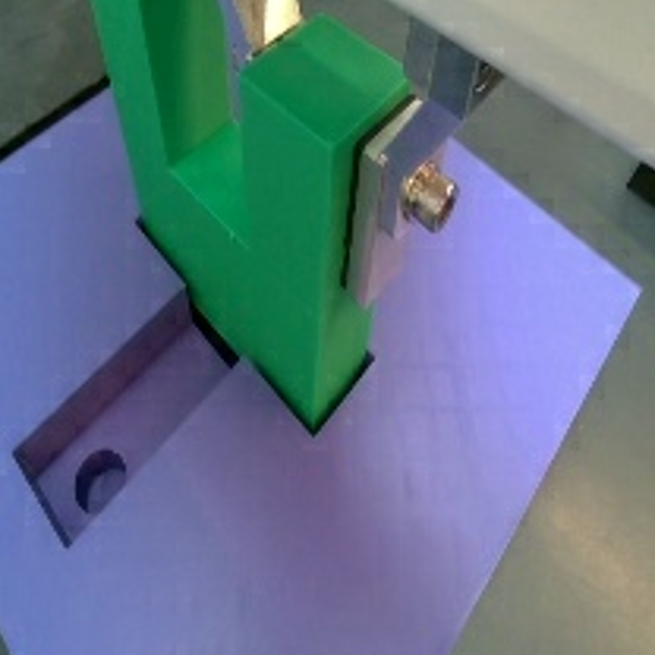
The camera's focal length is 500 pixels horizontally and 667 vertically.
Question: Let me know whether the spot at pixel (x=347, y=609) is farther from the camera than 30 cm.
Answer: no

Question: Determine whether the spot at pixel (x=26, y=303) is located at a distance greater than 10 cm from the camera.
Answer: yes

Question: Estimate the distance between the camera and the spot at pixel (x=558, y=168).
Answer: 32.0 cm

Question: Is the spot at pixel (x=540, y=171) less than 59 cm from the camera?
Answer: yes

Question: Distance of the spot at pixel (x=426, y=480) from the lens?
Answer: 16.8 cm

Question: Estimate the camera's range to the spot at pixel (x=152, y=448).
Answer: 18.5 cm

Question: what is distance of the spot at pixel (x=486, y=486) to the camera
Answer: 16.9 cm

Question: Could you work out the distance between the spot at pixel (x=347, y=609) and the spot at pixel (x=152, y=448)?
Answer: 8.7 cm

